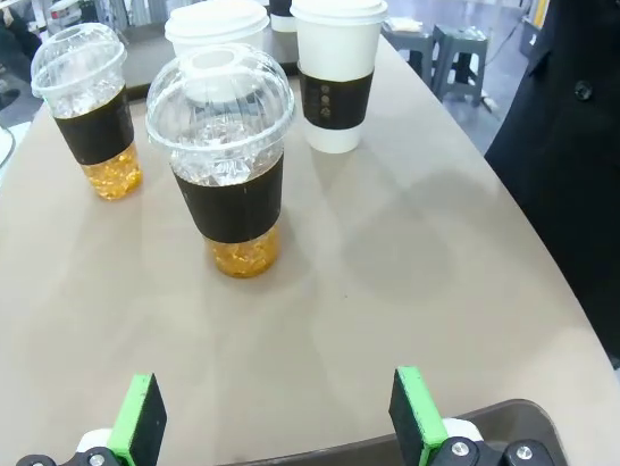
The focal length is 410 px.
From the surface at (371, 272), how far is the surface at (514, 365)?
Around 0.139m.
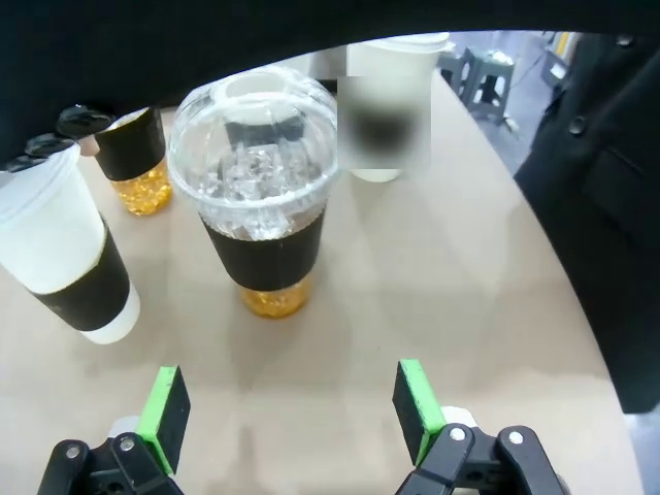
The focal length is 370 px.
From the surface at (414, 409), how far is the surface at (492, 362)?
Around 0.184m.
